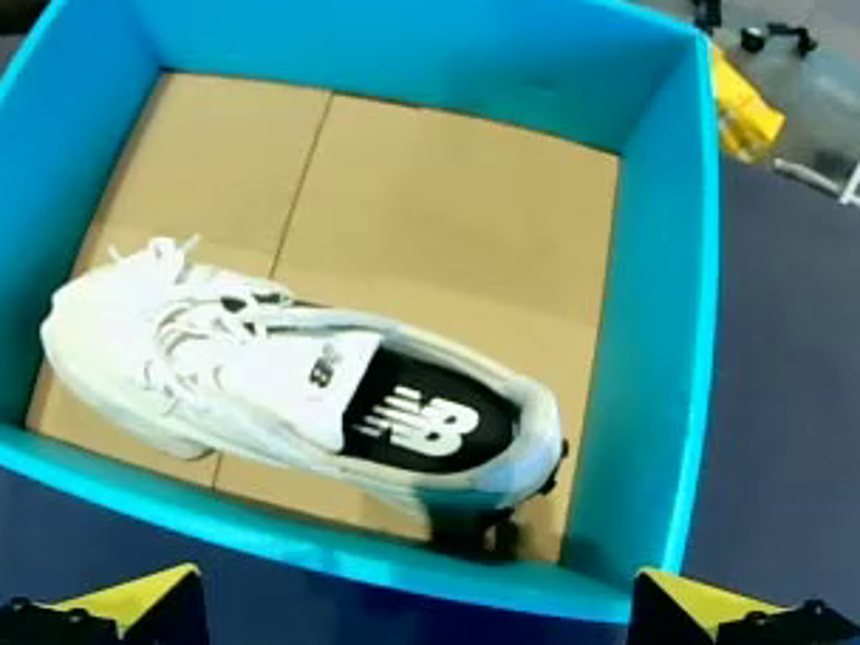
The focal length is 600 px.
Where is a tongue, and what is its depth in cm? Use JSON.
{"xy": [301, 374], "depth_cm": 24.3}
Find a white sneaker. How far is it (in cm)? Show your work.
Location: (199, 357)
Edges: (273, 463), (335, 308)
Span in the image = √((335 - 273)² + (463 - 308)²) = 167 px
Real span ≈ 7.2 cm
Depth = focal length · real span / span in the image = 600 · 7.2 / 167 = 25.9 cm
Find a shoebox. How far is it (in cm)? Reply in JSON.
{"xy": [507, 188], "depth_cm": 38.6}
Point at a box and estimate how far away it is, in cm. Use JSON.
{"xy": [553, 60], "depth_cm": 32.2}
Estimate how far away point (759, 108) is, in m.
1.167
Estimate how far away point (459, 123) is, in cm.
39.4
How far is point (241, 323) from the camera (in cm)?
26.3
